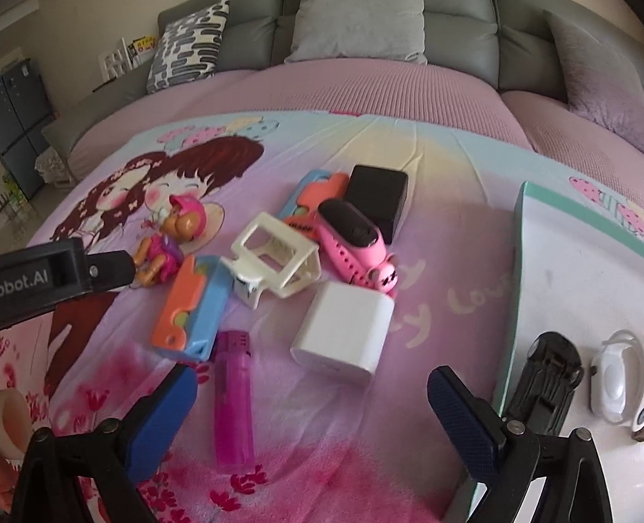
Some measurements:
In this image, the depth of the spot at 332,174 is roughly 21.2 centimeters.
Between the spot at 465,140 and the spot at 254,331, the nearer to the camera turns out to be the spot at 254,331.
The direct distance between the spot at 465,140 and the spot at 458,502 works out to 33.1 centimeters.
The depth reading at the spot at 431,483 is 9.1 centimeters.
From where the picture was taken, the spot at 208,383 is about 13.5 centimeters away.
